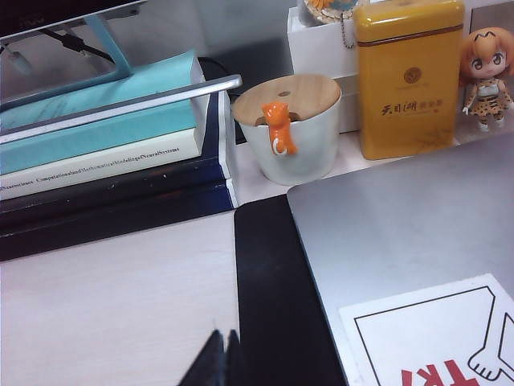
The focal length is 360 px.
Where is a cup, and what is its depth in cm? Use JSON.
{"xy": [289, 133], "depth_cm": 31.1}
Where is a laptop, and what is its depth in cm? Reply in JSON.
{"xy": [401, 225], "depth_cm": 26.0}
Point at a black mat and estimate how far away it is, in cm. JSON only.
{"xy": [273, 297], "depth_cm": 25.6}
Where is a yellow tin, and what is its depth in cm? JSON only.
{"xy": [407, 76], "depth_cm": 31.9}
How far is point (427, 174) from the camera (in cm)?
30.0
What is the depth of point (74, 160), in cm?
35.1
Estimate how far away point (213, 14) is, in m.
0.512
